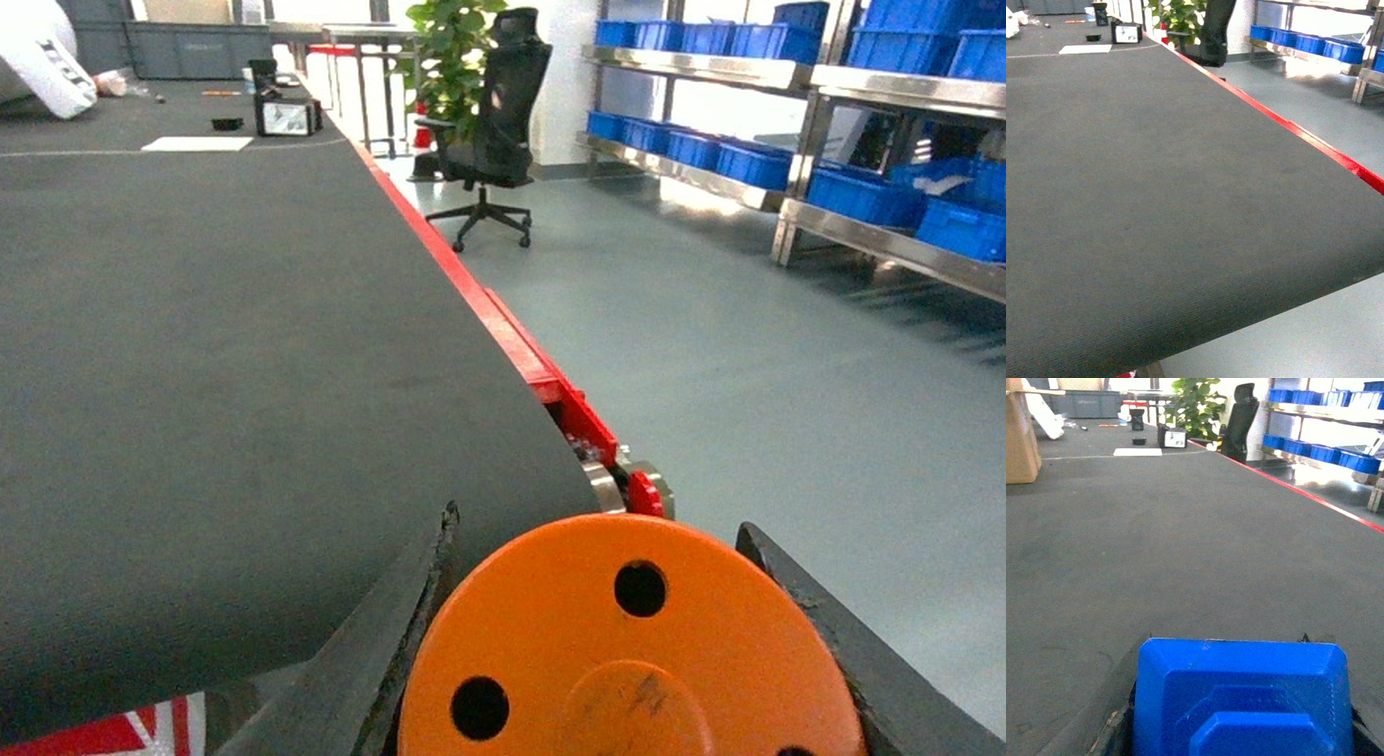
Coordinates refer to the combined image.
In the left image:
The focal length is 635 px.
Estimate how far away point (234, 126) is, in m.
1.656
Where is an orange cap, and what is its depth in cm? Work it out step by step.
Position in the image: (629, 662)
Endpoints: (427, 634), (818, 634)
Size in the image = 818 - 427 = 391 px
Actual size: about 4.0 cm
Depth = focal length * actual size / size in the image = 635 * 4.0 / 391 = 6.5 cm
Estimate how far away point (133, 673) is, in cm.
35.6
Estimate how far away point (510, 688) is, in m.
0.064
